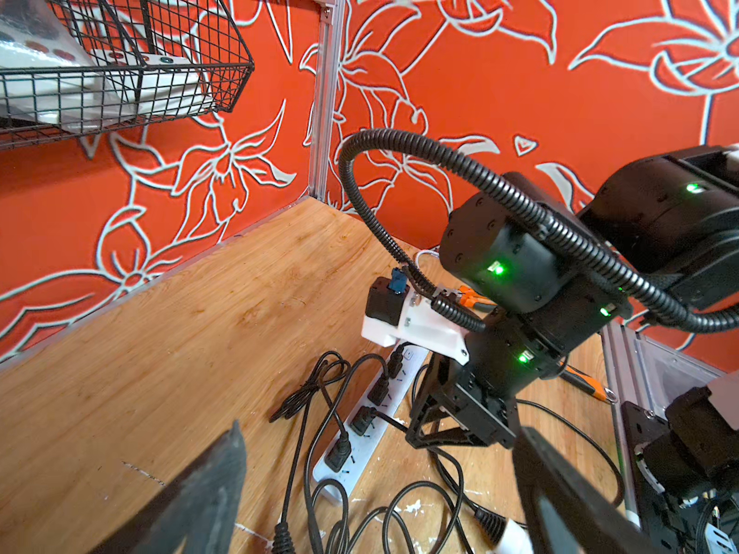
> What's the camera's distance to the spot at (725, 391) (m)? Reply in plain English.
Roughly 0.344 m from the viewpoint.
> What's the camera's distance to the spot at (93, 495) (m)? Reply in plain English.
Roughly 0.303 m from the viewpoint.
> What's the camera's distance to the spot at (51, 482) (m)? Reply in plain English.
Roughly 0.304 m from the viewpoint.
